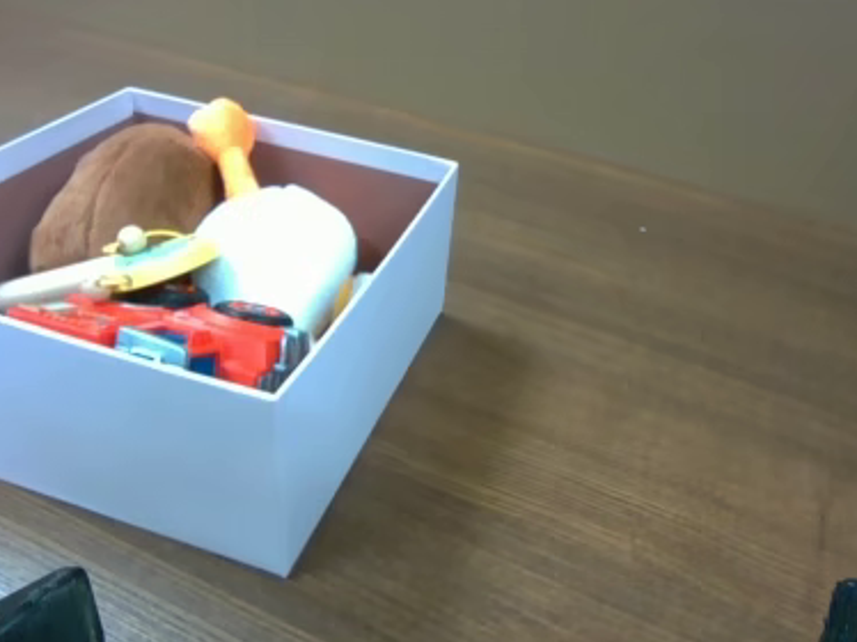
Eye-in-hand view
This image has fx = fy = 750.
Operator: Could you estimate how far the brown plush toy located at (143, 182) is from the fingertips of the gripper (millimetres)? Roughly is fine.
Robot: 294
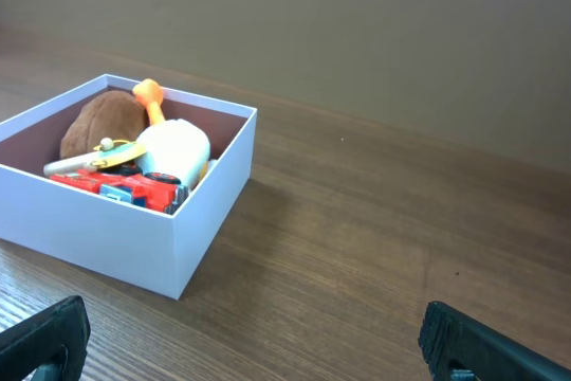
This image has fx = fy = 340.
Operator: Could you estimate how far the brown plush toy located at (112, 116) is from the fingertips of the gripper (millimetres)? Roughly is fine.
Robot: 294
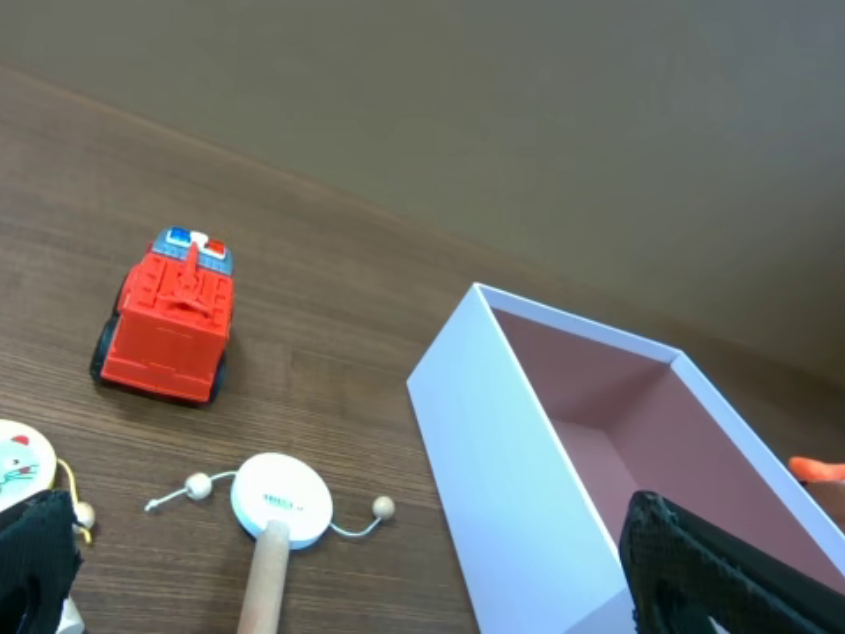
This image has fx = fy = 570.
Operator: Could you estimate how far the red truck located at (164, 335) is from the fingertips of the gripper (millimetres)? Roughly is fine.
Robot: 176
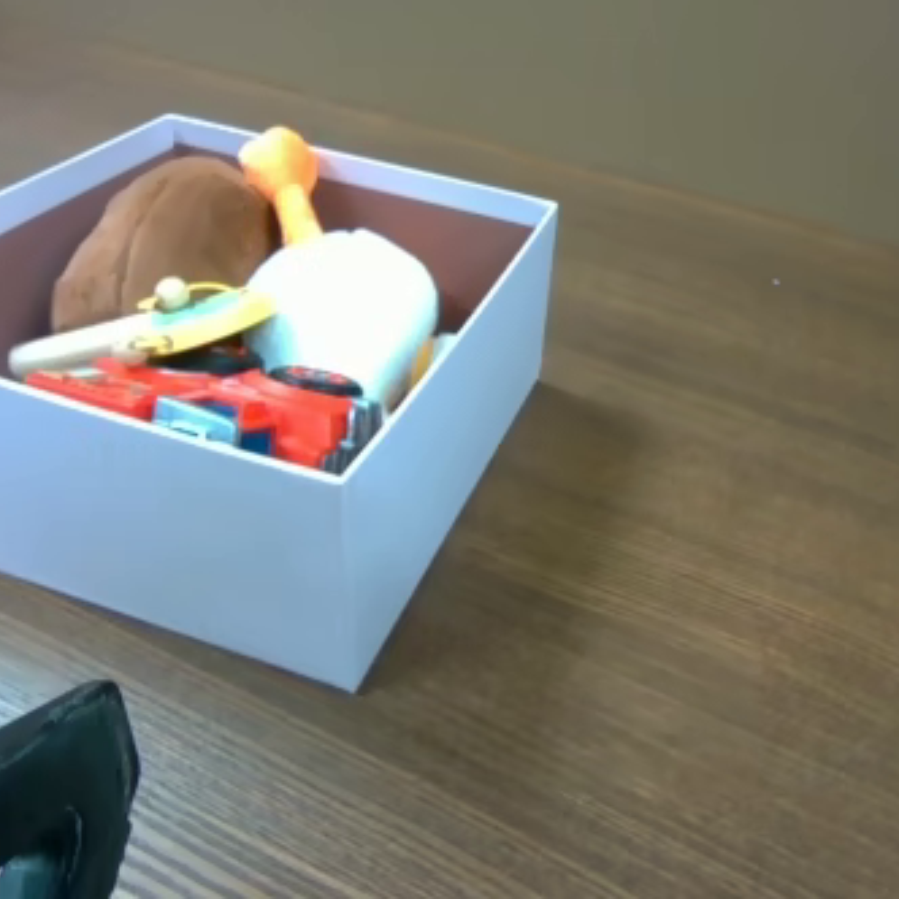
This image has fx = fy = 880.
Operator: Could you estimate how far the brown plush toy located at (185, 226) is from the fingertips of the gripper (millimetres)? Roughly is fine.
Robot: 294
